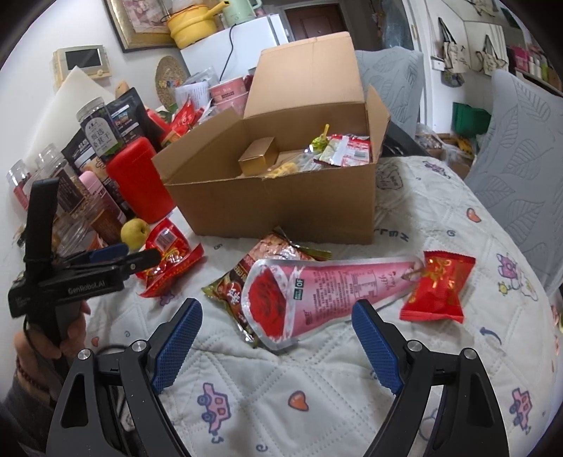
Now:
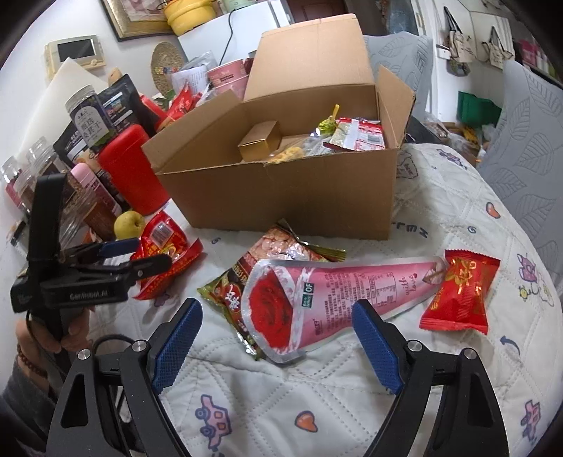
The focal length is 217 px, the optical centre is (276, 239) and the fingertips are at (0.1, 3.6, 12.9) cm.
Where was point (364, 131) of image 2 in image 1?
[352, 147]
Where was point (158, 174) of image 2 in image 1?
[167, 185]
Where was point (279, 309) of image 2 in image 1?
[274, 302]
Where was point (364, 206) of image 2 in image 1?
[348, 214]
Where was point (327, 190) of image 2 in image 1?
[316, 201]
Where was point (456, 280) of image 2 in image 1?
[431, 276]
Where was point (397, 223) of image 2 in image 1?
[380, 230]
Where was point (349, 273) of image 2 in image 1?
[335, 271]
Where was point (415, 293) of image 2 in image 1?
[395, 289]
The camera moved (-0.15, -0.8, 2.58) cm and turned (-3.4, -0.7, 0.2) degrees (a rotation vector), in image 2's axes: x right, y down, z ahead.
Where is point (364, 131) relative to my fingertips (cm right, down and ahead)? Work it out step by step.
Match in image 1: (352, 147)
Lens distortion: too large to triangulate
Depth by eye: about 20.0 cm
Right of the camera: about 9.5 cm
Down from the camera: about -11.7 cm
Offset = (right, down, depth) - fingertips = (9.5, -11.7, 20.0) - (0.1, 3.6, 12.9) = (9.4, -15.3, 7.1) cm
Would the fingertips close on that exact spot? no
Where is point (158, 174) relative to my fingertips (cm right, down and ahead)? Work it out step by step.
Match in image 1: (167, 185)
Lens distortion: too large to triangulate
Depth by eye: about 19.7 cm
Right of the camera: about -12.4 cm
Down from the camera: about -6.9 cm
Offset = (right, down, depth) - fingertips = (-12.4, -6.9, 19.7) - (0.1, 3.6, 12.9) = (-12.5, -10.5, 6.8) cm
Would the fingertips close on that exact spot? no
